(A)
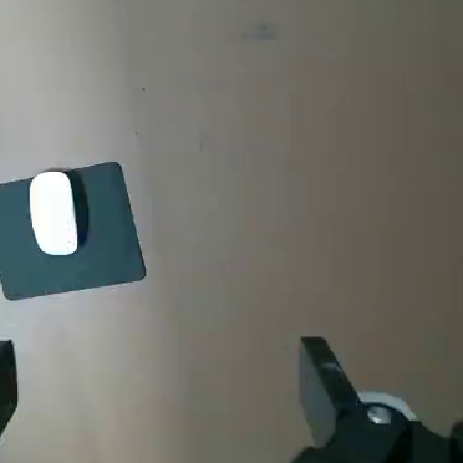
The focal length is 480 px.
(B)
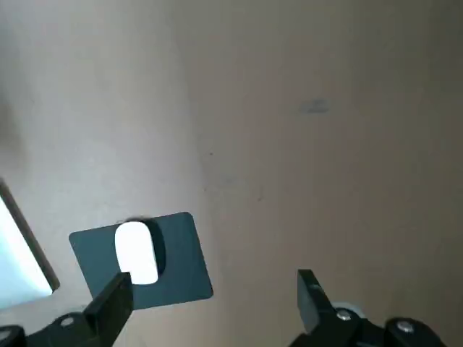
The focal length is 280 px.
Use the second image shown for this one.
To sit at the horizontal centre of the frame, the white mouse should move right.
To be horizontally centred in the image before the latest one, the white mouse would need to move right.
